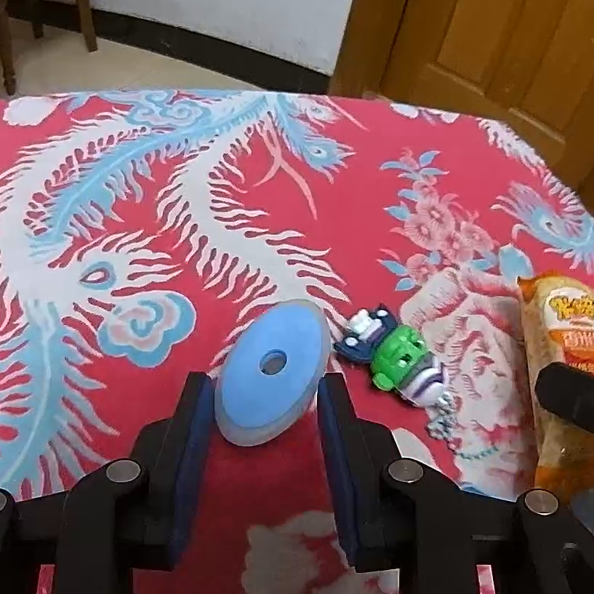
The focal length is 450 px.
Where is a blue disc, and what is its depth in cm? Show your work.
Position in the image: (273, 368)
Edges: (239, 444), (305, 301)
Apparent span = √((305 - 239)² + (444 - 301)²) = 157 px
True span ≈ 5.0 cm
Depth = focal length · true span / apparent span = 450 · 5.0 / 157 = 14.3 cm
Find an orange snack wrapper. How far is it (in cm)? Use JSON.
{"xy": [568, 328], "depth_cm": 15.5}
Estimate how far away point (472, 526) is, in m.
0.066
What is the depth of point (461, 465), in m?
0.145
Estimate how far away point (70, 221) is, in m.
0.192
